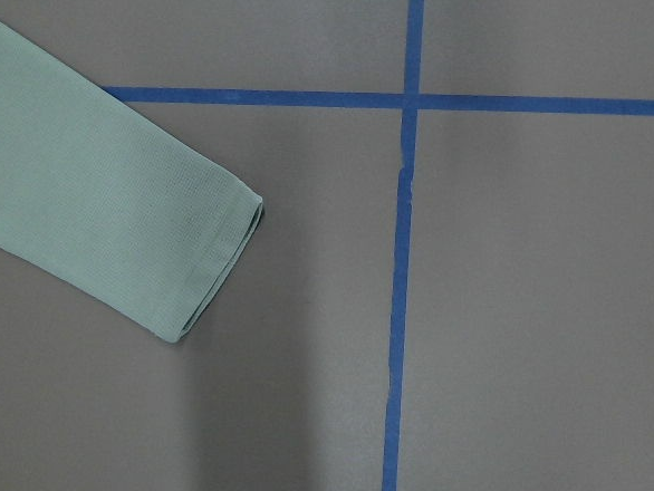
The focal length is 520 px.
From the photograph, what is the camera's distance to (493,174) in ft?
1.127

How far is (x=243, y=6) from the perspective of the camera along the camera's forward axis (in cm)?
34.8

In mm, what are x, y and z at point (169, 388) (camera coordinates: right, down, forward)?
(-112, 102, 367)

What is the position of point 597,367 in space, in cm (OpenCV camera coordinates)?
(18.2, 8.2, 34.7)

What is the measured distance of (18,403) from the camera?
37.5cm

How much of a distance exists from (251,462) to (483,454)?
162 mm

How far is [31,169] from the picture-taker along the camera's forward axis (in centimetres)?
36.4

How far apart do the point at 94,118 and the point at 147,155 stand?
0.045 m

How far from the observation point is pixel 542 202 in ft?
1.124

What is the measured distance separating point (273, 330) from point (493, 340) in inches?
5.93

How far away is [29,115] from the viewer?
36.2cm

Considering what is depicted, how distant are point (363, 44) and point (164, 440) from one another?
309 mm

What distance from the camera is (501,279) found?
1.140 feet

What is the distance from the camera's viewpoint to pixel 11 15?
1.180 ft

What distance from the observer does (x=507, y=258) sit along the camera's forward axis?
13.63 inches

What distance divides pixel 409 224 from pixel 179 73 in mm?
188

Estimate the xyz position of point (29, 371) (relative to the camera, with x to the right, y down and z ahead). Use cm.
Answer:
(-21.5, 9.1, 37.2)

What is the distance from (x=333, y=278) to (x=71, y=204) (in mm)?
191
